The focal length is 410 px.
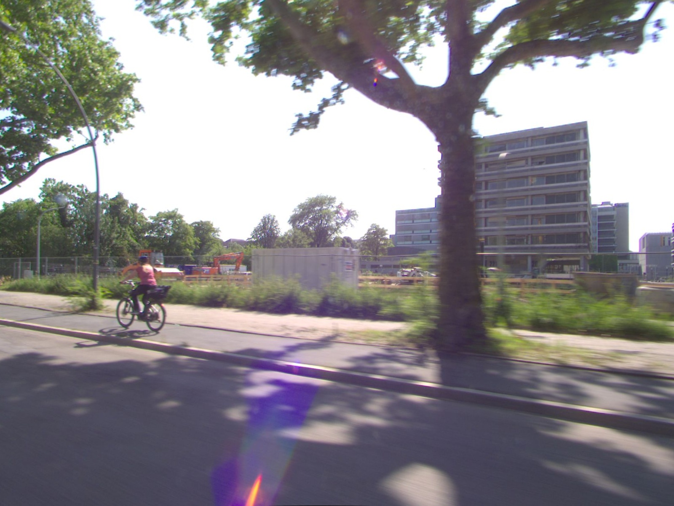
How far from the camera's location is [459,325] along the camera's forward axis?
7.64 metres

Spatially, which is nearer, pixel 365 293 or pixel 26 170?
pixel 365 293

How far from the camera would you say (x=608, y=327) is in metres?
9.56

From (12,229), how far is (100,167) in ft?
144

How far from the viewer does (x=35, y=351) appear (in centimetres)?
727

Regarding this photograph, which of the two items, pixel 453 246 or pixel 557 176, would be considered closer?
pixel 453 246

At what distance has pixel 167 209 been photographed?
208 feet

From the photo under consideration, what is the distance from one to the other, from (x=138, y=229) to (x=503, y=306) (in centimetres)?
5568

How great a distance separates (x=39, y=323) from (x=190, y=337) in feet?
16.2

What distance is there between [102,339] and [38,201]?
160 feet

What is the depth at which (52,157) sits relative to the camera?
2204 cm

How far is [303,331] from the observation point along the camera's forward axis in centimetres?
940

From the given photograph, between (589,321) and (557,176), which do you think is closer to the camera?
(589,321)

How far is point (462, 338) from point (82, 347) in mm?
7286

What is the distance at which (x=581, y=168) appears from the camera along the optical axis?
77.0 meters

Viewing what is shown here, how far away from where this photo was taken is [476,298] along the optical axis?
7.80 m

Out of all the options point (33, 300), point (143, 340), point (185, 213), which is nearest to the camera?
point (143, 340)

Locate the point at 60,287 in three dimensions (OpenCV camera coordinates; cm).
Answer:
(-1424, 171, 2056)

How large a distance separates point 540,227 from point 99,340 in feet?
279

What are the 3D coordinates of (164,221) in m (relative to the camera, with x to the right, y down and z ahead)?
(-25.49, -4.44, 60.16)

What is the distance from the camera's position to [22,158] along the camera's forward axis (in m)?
22.2

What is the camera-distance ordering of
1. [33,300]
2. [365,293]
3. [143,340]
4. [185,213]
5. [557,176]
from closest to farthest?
1. [143,340]
2. [365,293]
3. [33,300]
4. [185,213]
5. [557,176]

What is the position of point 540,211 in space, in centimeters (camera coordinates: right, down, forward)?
(3820, -744, 7997)
